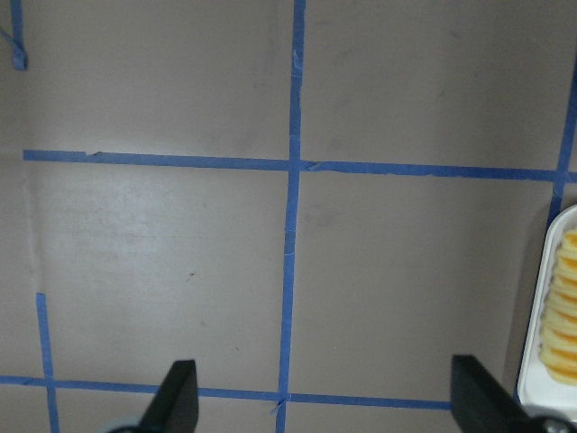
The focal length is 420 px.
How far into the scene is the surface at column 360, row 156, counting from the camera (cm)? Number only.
37.6
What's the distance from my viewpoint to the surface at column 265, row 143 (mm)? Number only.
377
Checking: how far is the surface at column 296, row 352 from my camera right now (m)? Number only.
0.425
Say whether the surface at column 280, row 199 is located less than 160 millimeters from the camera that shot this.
No.
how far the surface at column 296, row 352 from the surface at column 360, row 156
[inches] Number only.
8.1
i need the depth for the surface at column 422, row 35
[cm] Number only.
35.1
